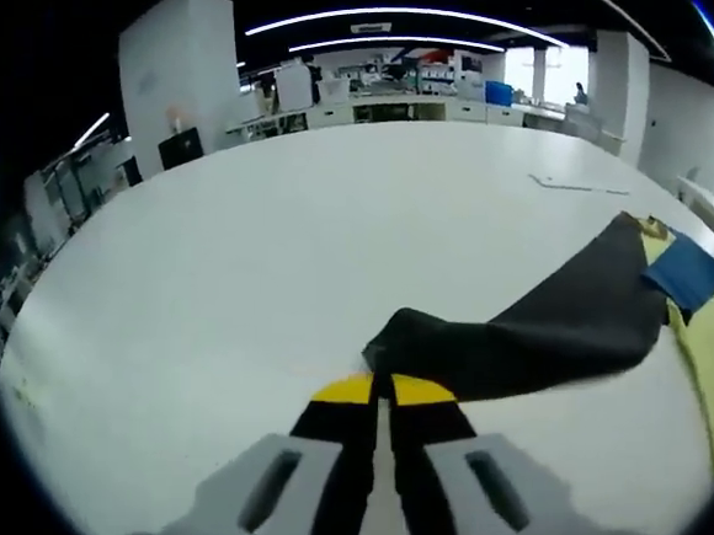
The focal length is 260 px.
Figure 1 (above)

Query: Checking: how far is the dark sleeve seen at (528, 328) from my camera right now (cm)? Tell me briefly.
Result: That's 13.9 cm.
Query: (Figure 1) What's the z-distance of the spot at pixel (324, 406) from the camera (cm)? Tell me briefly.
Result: Somewhere near 8.3 cm.
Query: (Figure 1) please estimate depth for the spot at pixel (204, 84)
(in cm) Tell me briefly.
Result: The depth is 159.6 cm.
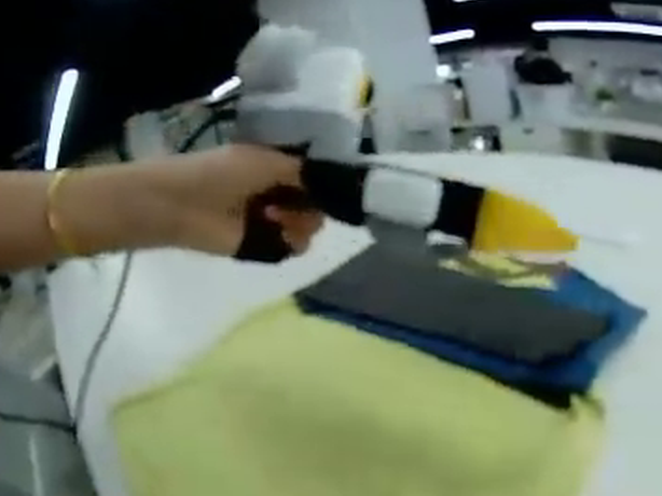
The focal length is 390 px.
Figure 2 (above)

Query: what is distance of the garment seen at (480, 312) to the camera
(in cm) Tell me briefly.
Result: The camera is 32.0 cm from the garment seen at (480, 312).
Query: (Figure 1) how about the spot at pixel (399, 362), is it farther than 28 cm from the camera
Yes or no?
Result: No.
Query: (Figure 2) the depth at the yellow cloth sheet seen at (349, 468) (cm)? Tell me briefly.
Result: 20.4 cm, roughly.
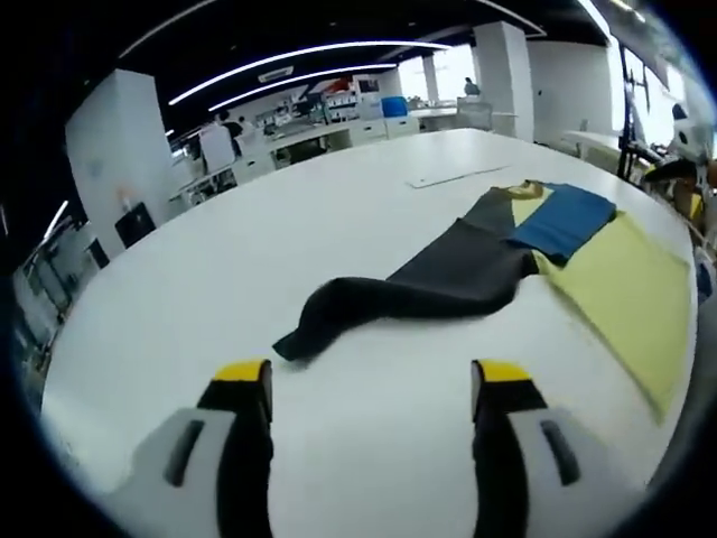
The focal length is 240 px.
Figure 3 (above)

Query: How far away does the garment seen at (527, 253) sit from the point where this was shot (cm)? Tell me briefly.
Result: That's 22.8 cm.
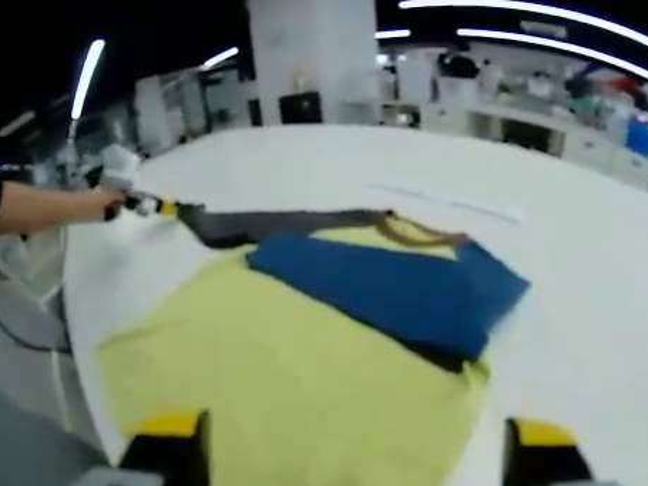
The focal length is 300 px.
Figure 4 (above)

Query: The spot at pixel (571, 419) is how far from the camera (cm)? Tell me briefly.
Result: It's roughly 13.9 cm from the lens.
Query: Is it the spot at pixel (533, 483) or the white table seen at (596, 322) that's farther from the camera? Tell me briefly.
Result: It would be the white table seen at (596, 322).
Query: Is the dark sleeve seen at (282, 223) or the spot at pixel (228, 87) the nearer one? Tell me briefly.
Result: The dark sleeve seen at (282, 223) is closer.
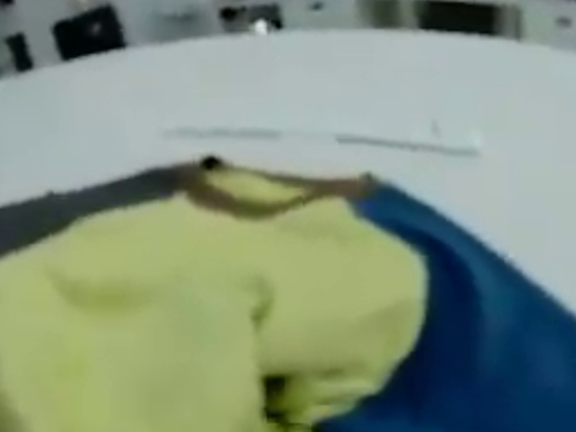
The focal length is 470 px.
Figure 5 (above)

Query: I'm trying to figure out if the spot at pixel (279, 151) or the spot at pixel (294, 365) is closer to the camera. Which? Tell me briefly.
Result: The spot at pixel (294, 365) sits closer.
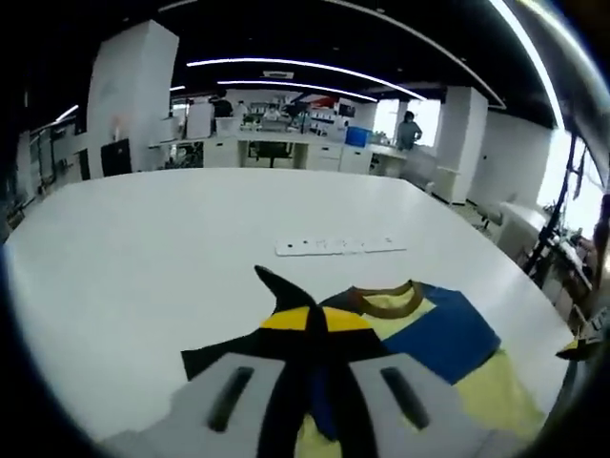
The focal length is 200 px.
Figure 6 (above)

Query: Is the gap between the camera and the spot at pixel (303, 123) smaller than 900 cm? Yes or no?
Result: Yes.
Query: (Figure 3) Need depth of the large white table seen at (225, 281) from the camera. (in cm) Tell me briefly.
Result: Close to 30.9 cm.
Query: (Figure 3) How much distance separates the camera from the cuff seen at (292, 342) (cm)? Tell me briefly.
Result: Close to 18.6 cm.
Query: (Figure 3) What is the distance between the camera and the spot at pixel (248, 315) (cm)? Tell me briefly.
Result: I'd say 24.5 cm.
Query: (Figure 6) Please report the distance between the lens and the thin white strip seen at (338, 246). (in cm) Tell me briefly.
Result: 40.7 cm from the camera.
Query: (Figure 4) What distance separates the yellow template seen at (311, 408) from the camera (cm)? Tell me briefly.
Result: Around 20.0 cm.
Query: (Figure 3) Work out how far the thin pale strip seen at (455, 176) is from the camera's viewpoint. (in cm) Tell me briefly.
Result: About 47.0 cm from the camera.
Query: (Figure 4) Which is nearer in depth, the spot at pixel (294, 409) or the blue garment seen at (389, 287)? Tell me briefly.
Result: That's the spot at pixel (294, 409).
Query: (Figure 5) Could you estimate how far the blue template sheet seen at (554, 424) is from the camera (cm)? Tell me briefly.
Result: About 14.3 cm.
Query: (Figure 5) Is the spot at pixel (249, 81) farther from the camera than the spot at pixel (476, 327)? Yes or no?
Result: Yes.
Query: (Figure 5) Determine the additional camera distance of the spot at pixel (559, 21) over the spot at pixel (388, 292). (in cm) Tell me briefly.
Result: Depth difference is 155.3 cm.
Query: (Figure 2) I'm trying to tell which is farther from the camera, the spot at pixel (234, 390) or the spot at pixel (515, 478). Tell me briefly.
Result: The spot at pixel (234, 390) sits farther back.
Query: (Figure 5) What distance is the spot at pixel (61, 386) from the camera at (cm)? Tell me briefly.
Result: Estimated at 11.7 cm.
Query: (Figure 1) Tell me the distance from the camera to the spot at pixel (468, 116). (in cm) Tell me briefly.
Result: Maybe 185.4 cm.
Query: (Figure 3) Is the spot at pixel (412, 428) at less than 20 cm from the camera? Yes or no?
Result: Yes.
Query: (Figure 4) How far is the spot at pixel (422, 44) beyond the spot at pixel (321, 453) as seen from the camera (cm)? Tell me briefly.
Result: Just about 448.6 cm.
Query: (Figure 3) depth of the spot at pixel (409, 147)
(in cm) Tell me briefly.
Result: 76.1 cm.
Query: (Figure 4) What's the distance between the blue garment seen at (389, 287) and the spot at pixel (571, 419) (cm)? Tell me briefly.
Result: I get 22.0 cm.
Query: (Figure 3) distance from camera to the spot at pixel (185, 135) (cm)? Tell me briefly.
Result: The camera is 367.7 cm from the spot at pixel (185, 135).
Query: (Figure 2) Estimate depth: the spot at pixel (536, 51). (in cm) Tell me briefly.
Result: Roughly 370.5 cm from the viewpoint.
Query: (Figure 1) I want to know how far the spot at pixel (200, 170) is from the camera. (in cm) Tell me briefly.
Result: It's 65.7 cm away.
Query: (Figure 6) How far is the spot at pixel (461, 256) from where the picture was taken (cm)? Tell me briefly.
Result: That's 42.6 cm.
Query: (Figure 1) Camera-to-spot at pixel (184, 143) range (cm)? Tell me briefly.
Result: I'd say 162.0 cm.
